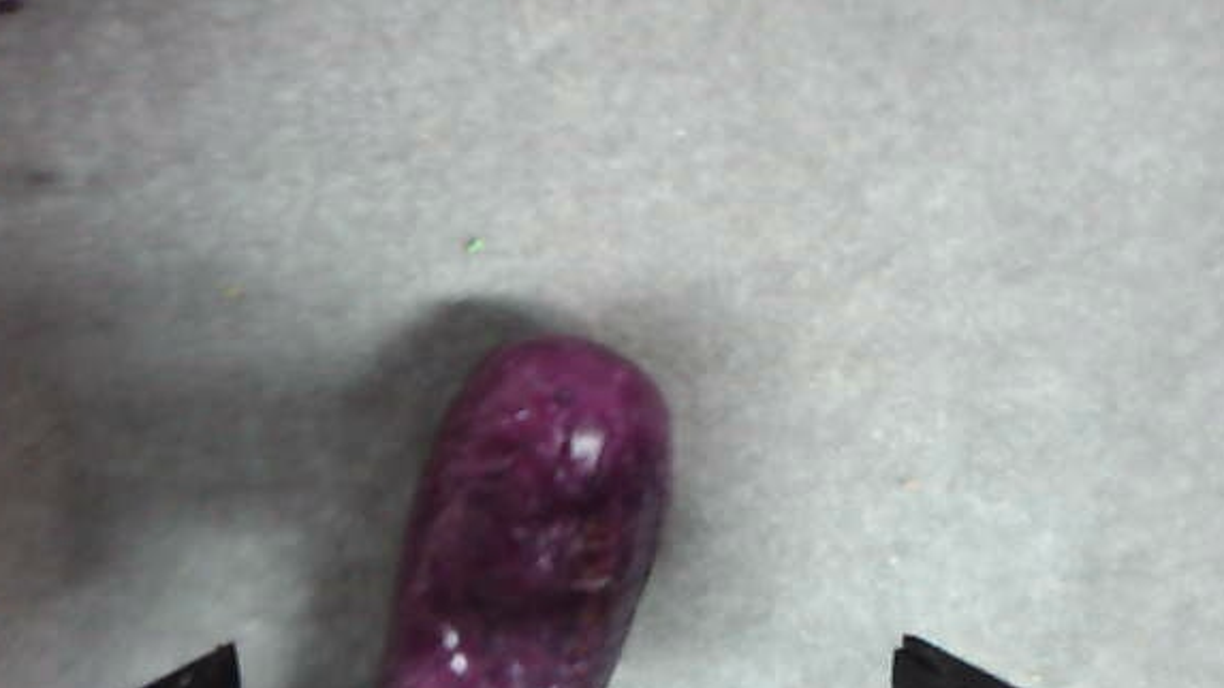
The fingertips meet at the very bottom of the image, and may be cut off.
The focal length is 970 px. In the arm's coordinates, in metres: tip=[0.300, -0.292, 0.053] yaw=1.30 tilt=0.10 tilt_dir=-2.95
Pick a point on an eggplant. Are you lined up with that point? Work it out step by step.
Eggplant: pixel (511, 669)
Going straight down, the gripper lands at: (572, 634)
Offset right in the image ≈ -0.009 m
Offset up in the image ≈ -0.006 m
Image right, in the arm's axes = (cos(yaw), sin(yaw)) = (cos(1.30), sin(1.30)) = (0.267, 0.964)
Image up, in the arm's axes = (-sin(yaw), cos(yaw)) = (-0.964, 0.267)
Move = offset right · image right + offset up · image up = -0.009 · (0.267, 0.964) + (-0.006) · (-0.964, 0.267) = (0.003, -0.010) m
New position = tip + move = (0.300, -0.292) + (0.003, -0.010) = (0.303, -0.302) m
Distance to move = √(0.003² + (-0.010)²) = 0.010 m
Lined up (within 0.02 m)? 0.010 < 0.02, so yes
